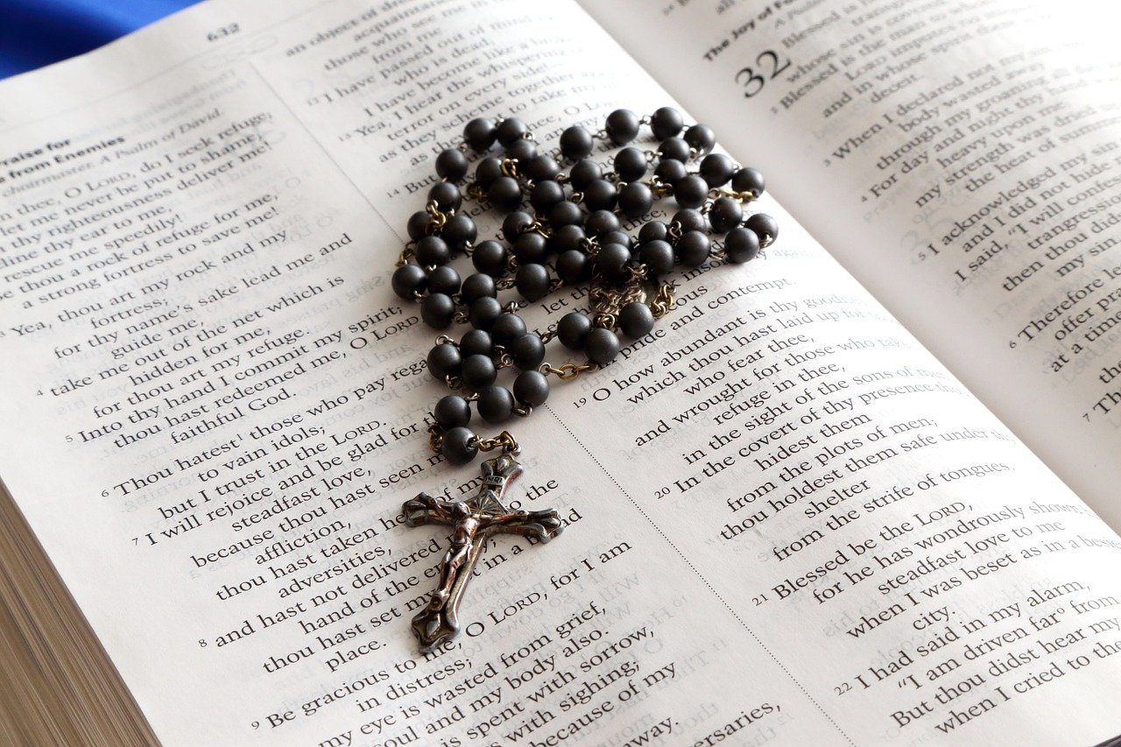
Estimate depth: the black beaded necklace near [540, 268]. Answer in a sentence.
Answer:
The camera is 0.328 m from the black beaded necklace near [540, 268].
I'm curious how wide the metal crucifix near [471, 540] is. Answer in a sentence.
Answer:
That'd be about 0.027 m.
